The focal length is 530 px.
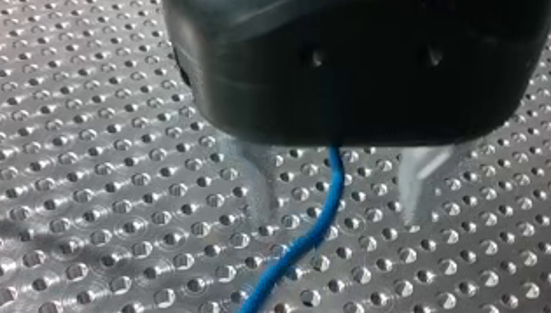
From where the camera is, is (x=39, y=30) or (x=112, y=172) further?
(x=39, y=30)

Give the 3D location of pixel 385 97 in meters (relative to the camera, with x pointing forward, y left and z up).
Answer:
(0.086, -0.018, 0.010)

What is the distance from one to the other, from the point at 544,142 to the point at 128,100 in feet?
0.863

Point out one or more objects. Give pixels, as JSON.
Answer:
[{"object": "cable", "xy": [291, 254]}]

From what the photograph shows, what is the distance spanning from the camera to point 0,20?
36.9cm

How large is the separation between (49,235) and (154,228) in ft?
0.151

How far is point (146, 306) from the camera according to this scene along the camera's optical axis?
8.83 inches

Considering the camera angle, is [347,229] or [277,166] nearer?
[347,229]

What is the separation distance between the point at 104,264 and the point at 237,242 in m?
0.060

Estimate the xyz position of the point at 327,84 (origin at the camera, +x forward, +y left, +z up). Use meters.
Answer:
(0.085, -0.008, 0.011)

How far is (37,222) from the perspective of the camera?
9.87 inches

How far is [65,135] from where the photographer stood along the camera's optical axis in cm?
29.5

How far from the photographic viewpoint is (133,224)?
10.09 inches

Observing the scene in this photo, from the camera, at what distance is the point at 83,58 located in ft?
1.147

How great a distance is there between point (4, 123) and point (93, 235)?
3.74 inches

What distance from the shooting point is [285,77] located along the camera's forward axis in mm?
84

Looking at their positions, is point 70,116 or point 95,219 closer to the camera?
point 95,219

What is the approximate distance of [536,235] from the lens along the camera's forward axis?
0.277 meters
